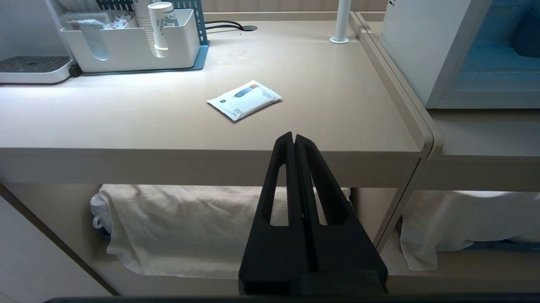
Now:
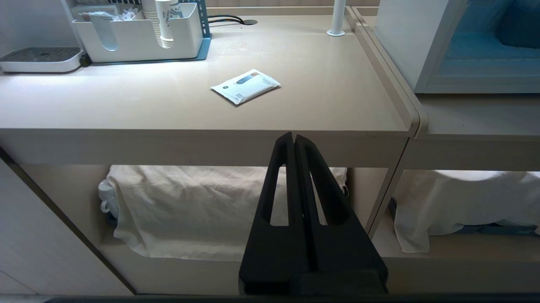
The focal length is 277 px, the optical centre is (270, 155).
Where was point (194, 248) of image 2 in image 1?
[191, 266]
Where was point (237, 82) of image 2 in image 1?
[235, 95]
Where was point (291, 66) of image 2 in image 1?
[293, 76]
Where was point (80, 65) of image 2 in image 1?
[69, 75]
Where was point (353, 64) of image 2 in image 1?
[359, 75]
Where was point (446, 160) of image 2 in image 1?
[461, 181]
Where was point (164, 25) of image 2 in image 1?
[158, 33]
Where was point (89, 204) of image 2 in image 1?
[80, 220]
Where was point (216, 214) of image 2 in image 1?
[213, 230]
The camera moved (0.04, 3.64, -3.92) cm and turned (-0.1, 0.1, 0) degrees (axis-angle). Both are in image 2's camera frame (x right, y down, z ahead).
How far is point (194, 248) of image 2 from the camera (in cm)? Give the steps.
In image 1: (191, 266)
Lens distortion: small
Without the rotation = (191, 266) rotated by (0.1, -0.1, 0) degrees = (191, 265)
Disparity in y = 265 − 248 = 17 px
Pixels from centre = 265 − 155 = 110 px
Depth = (focal length × move down − pixels from centre × move ahead) ÷ disparity = (277 × 3.64 − 110 × (-3.92)) ÷ 17 = (1008.28 − (-431.2)) ÷ 17 = 1439.48 ÷ 17 = 84.7 cm
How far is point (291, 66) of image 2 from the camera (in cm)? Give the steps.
In image 1: (293, 76)
Lens distortion: small
Without the rotation = (293, 76) rotated by (0.1, -0.1, 0) degrees = (293, 75)
Disparity in y = 75 − 66 = 9 px, too small to triangulate
Estimated depth ≈ 68.7 cm
